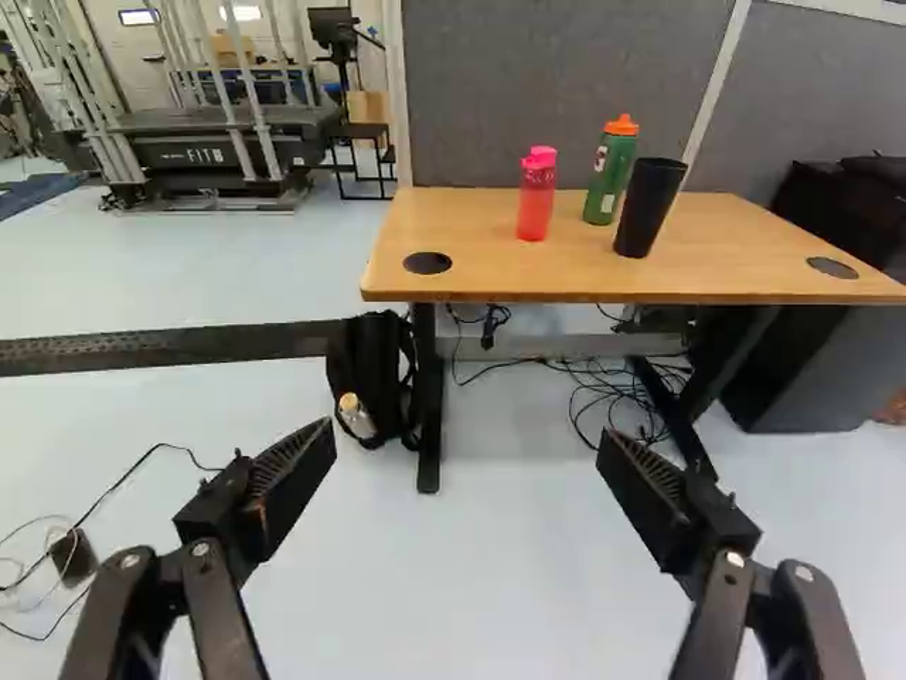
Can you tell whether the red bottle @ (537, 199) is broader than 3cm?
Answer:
Yes
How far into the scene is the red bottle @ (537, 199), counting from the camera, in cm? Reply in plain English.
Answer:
Its depth is about 67.6cm.
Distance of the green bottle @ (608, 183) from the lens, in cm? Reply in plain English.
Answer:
The green bottle @ (608, 183) sits about 74.8cm away.
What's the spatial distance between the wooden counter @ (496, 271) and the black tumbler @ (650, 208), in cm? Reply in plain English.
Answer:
They're about 30.3cm apart.
